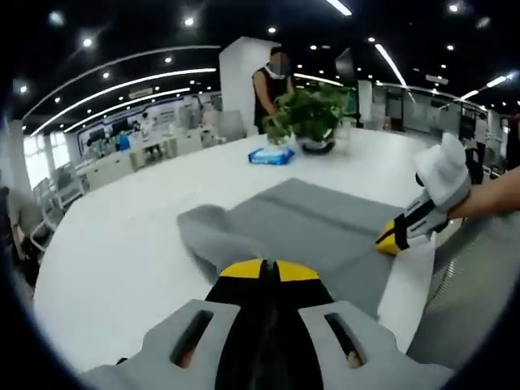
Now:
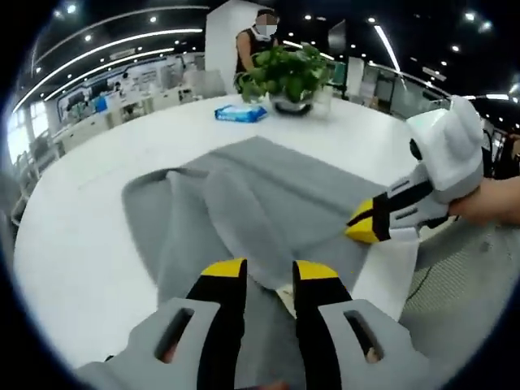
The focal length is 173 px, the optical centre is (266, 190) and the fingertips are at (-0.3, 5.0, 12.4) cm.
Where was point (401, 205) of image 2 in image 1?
[415, 220]
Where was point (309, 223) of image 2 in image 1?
[347, 245]
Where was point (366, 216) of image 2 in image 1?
[389, 234]
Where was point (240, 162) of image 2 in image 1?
[284, 203]
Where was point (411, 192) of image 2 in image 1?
[421, 210]
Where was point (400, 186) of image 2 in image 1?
[413, 206]
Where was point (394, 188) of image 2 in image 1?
[409, 208]
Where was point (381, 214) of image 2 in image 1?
[400, 229]
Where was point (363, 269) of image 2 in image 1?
[391, 275]
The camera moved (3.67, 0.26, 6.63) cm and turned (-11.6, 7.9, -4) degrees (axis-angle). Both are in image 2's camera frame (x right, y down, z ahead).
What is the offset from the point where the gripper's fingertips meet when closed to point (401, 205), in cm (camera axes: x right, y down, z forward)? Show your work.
Same point in image 1: (415, 220)
Lens distortion: too large to triangulate
Estimated depth ≈ 13.8 cm
Right of the camera ≈ 13.9 cm
Down from the camera ≈ 1.7 cm
Offset = (right, down, depth) - fingertips = (13.9, 1.7, 13.8) - (-0.3, 5.0, 12.4) = (14.2, -3.3, 1.4) cm
If I closed now, would that point be between the fingertips? no
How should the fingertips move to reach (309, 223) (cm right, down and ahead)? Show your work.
Same point in image 1: (347, 245)
Lens distortion: too large to triangulate
Estimated depth ≈ 21.8 cm
Right of the camera ≈ 5.5 cm
Down from the camera ≈ 4.3 cm
Offset = (right, down, depth) - fingertips = (5.5, 4.3, 21.8) - (-0.3, 5.0, 12.4) = (5.8, -0.7, 9.4) cm
If I closed now, would that point be between the fingertips? no
